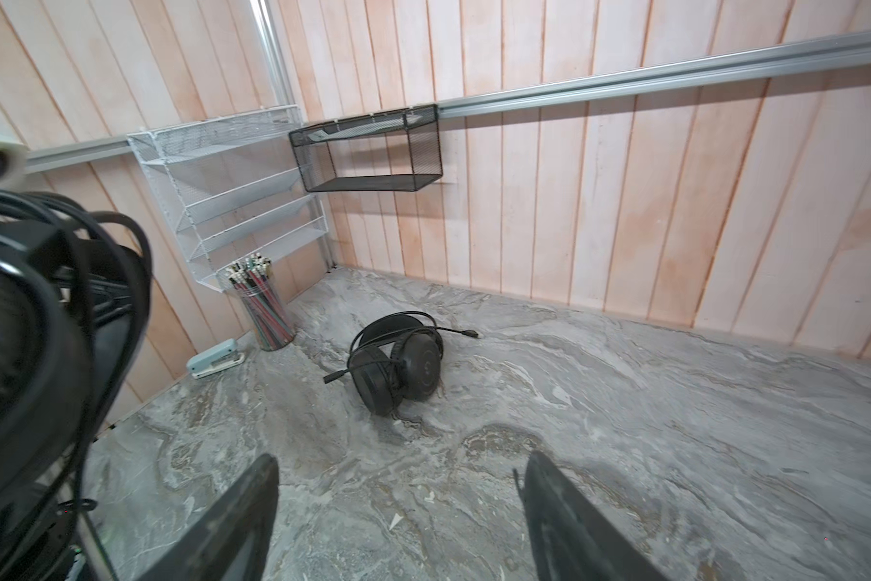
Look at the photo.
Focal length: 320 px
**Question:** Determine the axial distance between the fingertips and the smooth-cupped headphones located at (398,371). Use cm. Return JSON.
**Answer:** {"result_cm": 31.6}

